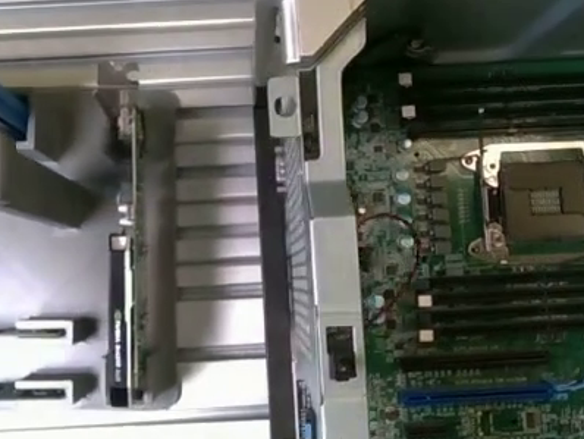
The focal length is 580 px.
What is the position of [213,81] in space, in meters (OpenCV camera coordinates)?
(-0.054, -0.093, 0.392)

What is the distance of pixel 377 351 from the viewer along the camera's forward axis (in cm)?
36.1

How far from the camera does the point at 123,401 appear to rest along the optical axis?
0.293 m

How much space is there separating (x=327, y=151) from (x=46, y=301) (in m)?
0.229

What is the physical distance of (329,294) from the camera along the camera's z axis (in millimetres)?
211

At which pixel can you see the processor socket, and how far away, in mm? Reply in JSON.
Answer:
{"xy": [539, 196], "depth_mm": 377}

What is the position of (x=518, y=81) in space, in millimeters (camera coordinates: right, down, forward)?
(145, -88, 382)

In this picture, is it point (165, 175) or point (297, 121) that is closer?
point (297, 121)

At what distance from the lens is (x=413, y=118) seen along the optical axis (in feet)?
1.197

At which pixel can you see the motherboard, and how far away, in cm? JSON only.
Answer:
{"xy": [517, 364], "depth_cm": 36.4}

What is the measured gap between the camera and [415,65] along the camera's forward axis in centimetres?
37.9

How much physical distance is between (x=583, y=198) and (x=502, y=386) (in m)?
0.129

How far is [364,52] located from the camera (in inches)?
13.66

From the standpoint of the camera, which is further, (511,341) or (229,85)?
(229,85)

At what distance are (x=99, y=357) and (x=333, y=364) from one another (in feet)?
0.678

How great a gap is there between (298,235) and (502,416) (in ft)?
0.644

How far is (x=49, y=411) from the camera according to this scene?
35.9cm

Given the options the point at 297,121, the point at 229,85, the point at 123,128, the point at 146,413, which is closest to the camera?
the point at 297,121

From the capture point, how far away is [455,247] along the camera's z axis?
14.62 inches
